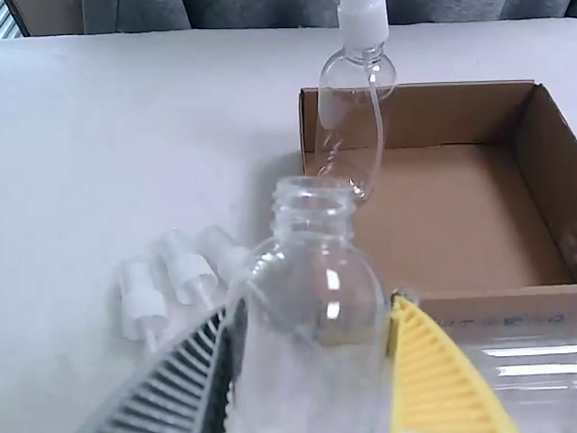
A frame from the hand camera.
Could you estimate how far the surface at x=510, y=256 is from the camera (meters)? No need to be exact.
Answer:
0.33 meters
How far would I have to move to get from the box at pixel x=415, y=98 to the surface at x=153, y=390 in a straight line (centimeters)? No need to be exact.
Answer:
34 centimeters
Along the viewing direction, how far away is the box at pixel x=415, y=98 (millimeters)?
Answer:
371 millimeters
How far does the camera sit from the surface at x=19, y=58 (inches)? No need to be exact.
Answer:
20 inches
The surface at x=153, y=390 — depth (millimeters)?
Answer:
89 millimeters
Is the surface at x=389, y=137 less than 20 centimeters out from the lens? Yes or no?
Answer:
No
